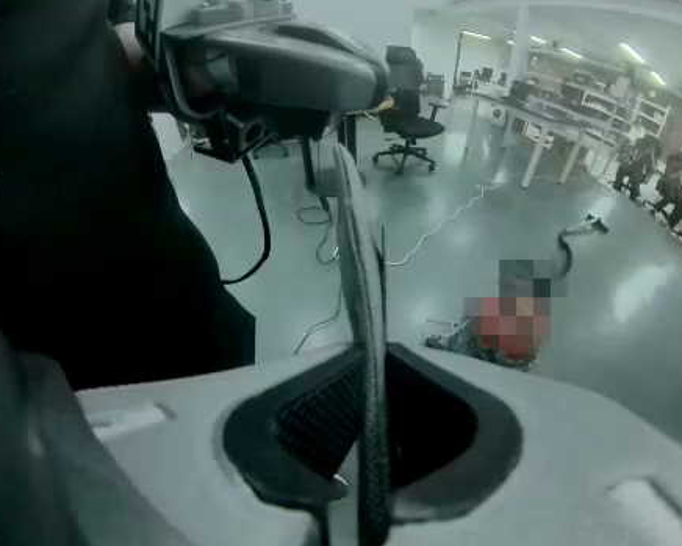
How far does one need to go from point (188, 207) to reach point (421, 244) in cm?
203.9

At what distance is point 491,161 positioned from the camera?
89.68 inches

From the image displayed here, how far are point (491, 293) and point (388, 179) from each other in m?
1.404

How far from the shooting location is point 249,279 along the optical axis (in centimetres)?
139.7

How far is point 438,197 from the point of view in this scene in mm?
1808

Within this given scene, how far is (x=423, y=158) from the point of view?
2.205 meters

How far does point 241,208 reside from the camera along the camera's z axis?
1.872 meters

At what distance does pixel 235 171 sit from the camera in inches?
92.28

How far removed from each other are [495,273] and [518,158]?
2.341 m

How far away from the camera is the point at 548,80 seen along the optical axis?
2136 millimetres

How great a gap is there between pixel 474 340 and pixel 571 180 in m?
3.086

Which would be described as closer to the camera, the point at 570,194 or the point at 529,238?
the point at 529,238

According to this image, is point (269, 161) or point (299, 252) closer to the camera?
point (299, 252)

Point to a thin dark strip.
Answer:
(360, 293)

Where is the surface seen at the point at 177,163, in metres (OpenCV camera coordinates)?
(-2.262, -1.342, 2.698)

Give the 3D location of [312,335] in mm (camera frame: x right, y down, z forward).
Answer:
(-140, 299, 1147)

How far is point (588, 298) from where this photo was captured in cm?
103.0

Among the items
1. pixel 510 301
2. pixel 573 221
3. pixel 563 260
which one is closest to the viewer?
pixel 510 301
